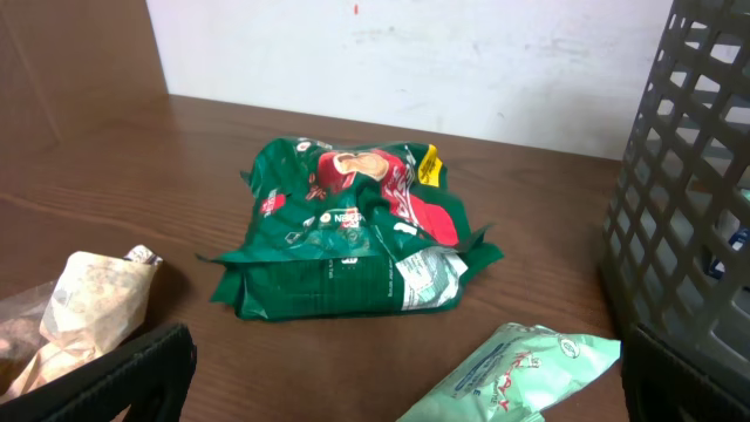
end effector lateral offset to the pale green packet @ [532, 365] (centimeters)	right by 8.8
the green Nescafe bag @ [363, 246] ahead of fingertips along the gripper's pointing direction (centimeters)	16.6
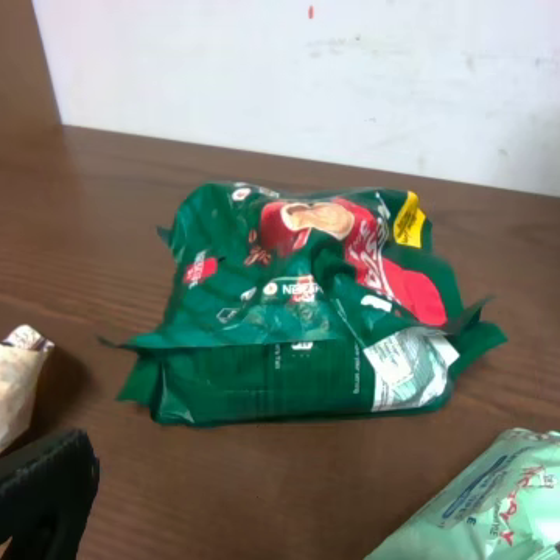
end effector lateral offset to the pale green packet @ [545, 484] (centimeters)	right by 8.8
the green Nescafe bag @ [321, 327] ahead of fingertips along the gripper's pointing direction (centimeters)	16.6
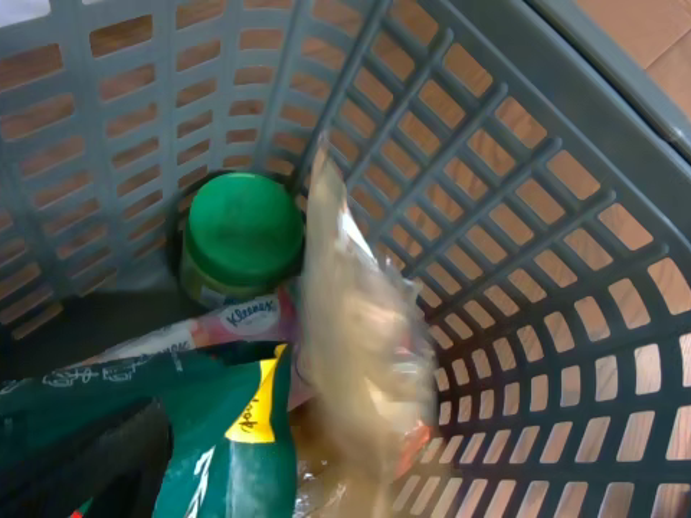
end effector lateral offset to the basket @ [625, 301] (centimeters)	right by 11.4
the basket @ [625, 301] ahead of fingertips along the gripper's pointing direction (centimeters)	12.9
